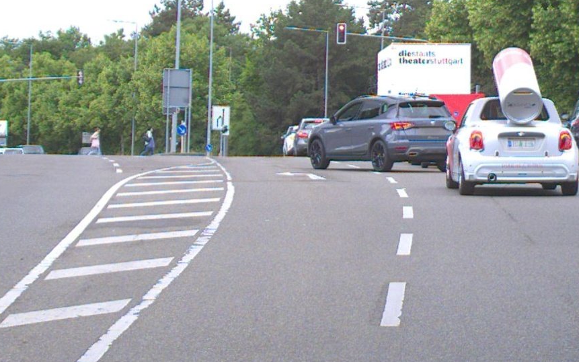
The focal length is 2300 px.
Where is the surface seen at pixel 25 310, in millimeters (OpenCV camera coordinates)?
(-1714, 835, 15144)

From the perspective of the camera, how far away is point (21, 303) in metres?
15.5

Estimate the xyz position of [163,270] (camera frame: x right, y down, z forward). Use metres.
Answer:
(-0.99, 0.70, 18.26)

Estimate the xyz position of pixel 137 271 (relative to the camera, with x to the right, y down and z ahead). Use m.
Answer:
(-1.20, 0.71, 18.28)

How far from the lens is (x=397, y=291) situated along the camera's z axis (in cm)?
1634

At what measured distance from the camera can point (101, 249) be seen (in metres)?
20.7

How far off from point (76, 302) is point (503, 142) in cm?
1727

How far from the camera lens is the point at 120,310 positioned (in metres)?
15.1

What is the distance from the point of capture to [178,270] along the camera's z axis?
18.2m

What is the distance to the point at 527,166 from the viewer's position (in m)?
32.3

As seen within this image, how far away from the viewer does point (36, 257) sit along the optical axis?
1968 cm

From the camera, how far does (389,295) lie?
1604 cm

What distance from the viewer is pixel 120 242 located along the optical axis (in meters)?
21.6
